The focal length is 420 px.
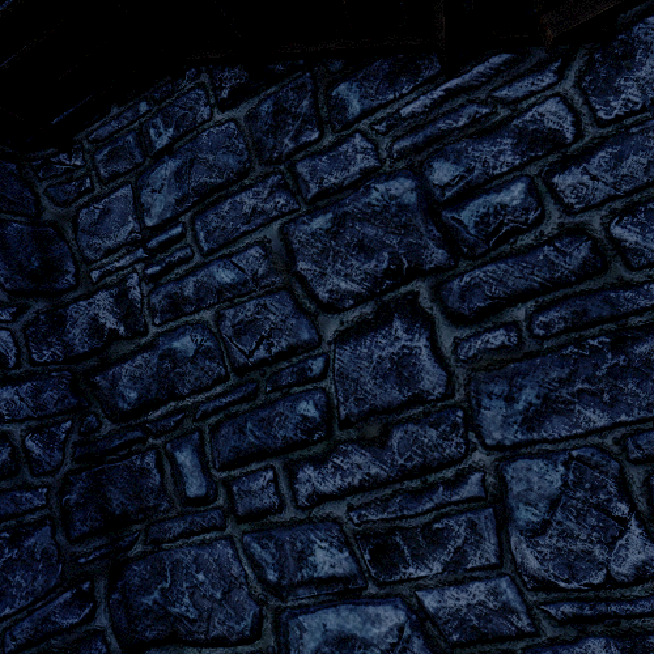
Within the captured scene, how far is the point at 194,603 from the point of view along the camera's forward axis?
129 inches

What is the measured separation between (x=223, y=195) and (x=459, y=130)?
1.86 m

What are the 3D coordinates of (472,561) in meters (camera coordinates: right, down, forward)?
(0.93, 1.51, 2.73)

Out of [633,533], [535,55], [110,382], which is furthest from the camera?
[110,382]

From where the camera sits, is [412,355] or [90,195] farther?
[90,195]

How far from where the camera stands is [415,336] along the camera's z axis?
9.57 feet

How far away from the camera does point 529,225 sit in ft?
9.05

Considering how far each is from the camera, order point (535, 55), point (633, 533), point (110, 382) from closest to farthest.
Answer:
point (633, 533) < point (535, 55) < point (110, 382)

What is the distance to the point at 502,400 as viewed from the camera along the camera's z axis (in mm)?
2740

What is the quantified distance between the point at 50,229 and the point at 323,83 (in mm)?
2848

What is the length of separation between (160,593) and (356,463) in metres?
2.03

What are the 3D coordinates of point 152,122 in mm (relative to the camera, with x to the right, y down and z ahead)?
(-1571, -1834, 3679)

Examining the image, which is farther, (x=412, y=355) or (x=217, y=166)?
(x=217, y=166)

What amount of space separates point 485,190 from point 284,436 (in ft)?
7.33

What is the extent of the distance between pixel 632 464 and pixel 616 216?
4.83 ft

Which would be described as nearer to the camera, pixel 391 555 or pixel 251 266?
pixel 391 555

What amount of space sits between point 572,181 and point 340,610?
3.25m

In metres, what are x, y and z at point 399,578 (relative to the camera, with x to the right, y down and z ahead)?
(0.48, 1.70, 2.85)

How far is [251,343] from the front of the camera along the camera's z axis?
3270 millimetres

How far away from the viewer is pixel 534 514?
2.65 meters

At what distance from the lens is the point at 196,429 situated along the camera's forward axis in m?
3.37

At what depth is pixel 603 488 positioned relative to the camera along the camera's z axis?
8.39 feet

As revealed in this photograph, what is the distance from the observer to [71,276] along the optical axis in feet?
12.4
